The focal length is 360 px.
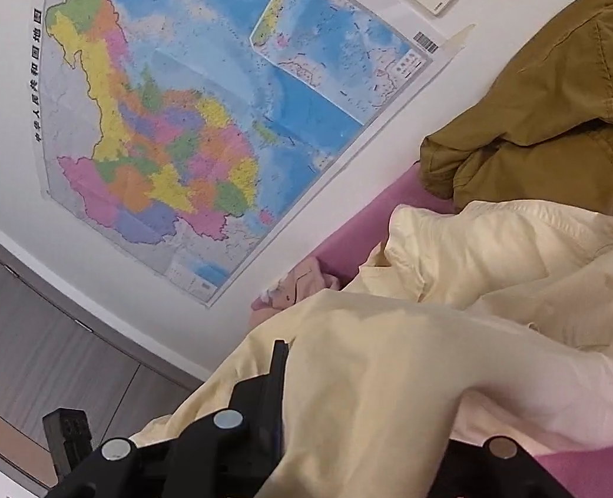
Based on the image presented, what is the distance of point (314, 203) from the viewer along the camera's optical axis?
23.37 inches

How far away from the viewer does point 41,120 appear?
2.086 feet

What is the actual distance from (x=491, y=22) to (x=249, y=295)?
31.14 inches

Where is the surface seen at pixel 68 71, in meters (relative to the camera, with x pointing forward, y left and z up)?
(0.512, 0.447, 0.339)

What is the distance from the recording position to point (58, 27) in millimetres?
438

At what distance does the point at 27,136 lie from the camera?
697 millimetres

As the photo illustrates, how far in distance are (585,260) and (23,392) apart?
1.844m

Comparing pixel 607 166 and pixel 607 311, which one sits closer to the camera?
pixel 607 311

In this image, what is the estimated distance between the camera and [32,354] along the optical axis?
4.084 feet

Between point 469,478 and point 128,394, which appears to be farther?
point 128,394

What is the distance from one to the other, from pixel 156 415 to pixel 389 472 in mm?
1720

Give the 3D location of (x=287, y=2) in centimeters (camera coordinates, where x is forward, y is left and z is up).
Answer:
(35.4, 2.2, 29.0)

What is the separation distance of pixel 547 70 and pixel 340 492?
1.115 feet

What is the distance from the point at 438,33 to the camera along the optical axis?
329mm

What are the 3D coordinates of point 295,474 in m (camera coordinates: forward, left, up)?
(0.068, 0.002, -0.049)

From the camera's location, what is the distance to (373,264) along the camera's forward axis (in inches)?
19.14

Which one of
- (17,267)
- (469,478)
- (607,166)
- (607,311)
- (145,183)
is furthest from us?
(17,267)

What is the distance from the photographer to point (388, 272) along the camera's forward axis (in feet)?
1.487

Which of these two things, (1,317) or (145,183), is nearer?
(145,183)

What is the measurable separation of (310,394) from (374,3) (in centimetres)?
39.8

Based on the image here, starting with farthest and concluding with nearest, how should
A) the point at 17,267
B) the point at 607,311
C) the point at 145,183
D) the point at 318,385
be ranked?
the point at 17,267
the point at 145,183
the point at 607,311
the point at 318,385

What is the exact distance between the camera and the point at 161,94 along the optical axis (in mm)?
508

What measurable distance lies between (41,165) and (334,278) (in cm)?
83.3
